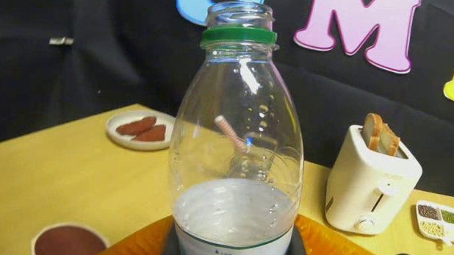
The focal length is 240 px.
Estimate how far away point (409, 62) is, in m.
0.513
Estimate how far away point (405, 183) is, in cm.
28.0
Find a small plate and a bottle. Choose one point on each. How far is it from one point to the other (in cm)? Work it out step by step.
Small plate: at (130, 116), depth: about 64.8 cm
Bottle: at (234, 154), depth: about 9.2 cm
Offset in the image plane: about 30.5 cm
Depth offset = 64.8 - 9.2 = 55.6 cm
Straight-line distance = sqrt(offset in the image plane^2 + depth offset^2) = sqrt(30.5^2 + 55.6^2) = 63.4 cm
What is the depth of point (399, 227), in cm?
33.3
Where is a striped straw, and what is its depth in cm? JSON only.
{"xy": [218, 120], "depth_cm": 9.3}
